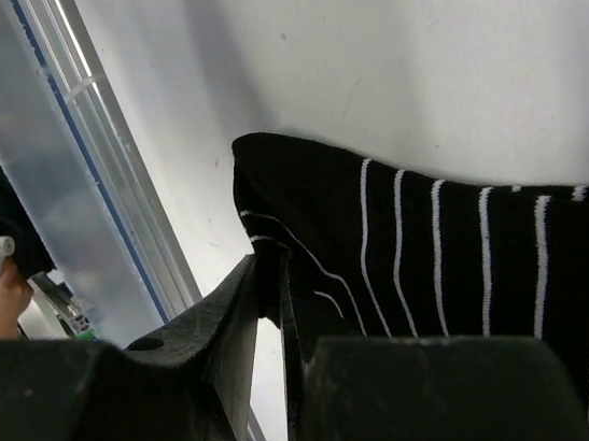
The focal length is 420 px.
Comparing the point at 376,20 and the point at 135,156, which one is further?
the point at 135,156

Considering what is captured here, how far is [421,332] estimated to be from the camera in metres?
0.121

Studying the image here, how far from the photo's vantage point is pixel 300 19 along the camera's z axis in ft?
0.362

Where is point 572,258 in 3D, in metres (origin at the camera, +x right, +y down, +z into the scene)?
(0.054, 0.007, 0.083)

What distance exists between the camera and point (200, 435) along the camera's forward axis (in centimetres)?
6.5

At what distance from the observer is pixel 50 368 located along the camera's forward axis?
3.3 cm

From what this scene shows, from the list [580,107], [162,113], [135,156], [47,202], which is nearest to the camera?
[580,107]

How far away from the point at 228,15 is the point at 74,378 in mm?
123

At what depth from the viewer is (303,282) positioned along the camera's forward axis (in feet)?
0.383

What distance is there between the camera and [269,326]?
0.207 m

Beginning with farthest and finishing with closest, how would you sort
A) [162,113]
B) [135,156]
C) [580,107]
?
1. [135,156]
2. [162,113]
3. [580,107]

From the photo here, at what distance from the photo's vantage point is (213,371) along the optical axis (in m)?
0.070

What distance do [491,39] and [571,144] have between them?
0.97 inches

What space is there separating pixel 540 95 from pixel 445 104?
0.063 ft

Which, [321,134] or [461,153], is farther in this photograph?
[321,134]

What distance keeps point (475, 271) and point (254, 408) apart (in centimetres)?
22.3

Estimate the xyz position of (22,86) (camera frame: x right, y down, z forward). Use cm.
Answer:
(-23.9, -11.7, 35.9)

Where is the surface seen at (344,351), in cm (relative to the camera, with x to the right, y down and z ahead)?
(0.4, 1.0, 3.4)

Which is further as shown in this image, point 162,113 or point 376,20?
point 162,113

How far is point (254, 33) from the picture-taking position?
0.410ft

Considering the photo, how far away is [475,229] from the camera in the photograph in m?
0.096

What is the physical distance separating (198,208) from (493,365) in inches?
7.30

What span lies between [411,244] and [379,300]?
25mm
